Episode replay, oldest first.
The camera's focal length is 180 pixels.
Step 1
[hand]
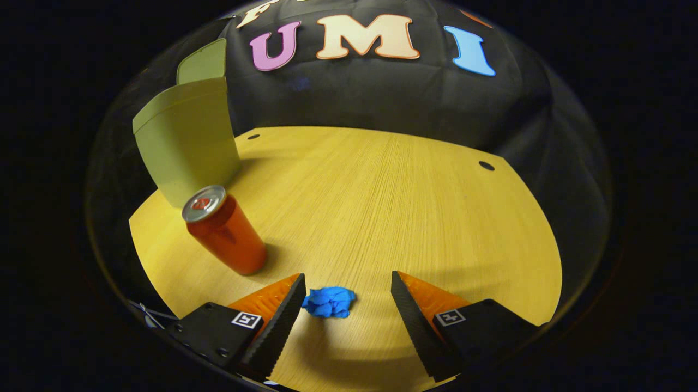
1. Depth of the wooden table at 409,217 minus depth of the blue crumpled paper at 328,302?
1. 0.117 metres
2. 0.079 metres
1
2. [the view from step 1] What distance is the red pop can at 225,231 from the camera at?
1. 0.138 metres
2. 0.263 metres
1
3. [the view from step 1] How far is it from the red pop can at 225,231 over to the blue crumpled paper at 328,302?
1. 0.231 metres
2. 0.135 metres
2
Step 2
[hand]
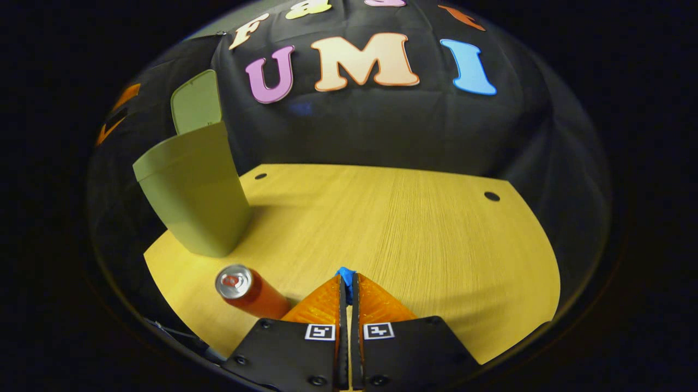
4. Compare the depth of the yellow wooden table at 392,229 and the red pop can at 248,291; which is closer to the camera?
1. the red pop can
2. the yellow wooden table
1
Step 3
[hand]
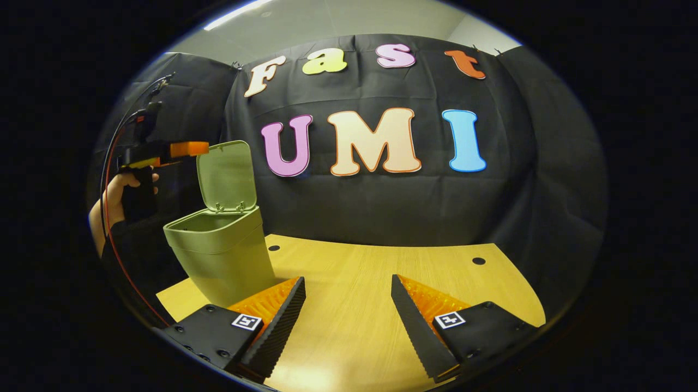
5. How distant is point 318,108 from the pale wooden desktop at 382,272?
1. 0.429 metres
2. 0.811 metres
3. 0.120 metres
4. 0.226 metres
2
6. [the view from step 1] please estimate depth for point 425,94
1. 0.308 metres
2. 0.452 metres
2
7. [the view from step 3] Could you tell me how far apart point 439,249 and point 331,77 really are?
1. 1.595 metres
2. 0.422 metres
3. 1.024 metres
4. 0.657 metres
3
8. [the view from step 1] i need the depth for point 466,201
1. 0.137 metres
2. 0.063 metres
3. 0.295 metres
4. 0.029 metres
3
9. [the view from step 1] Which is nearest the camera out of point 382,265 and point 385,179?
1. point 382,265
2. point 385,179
1
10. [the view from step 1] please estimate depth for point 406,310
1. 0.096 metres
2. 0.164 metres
1
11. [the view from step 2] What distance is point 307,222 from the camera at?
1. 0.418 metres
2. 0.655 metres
1
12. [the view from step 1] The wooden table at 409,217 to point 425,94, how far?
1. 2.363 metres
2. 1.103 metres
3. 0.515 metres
3
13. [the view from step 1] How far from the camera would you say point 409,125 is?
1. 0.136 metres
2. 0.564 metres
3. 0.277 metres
2
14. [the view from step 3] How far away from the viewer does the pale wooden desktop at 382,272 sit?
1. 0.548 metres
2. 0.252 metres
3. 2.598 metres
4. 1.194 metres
1
